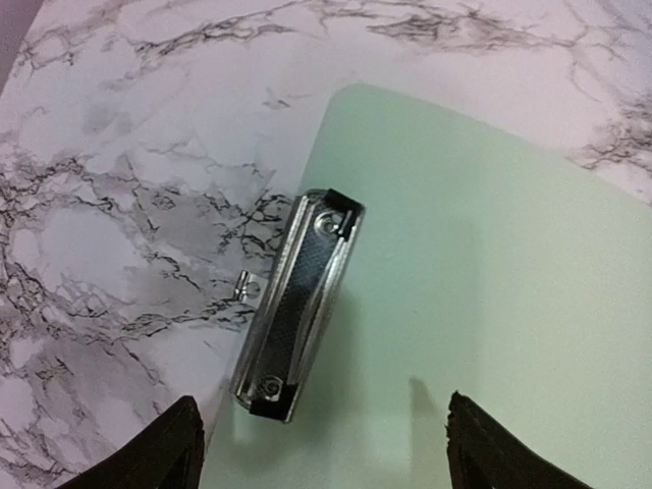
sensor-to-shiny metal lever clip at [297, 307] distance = 13.8 cm
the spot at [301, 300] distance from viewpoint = 13.9 cm
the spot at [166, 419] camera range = 7.7 cm
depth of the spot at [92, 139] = 16.8 cm
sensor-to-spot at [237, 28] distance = 17.2 cm
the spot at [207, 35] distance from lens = 17.3 cm
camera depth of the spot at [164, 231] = 15.5 cm
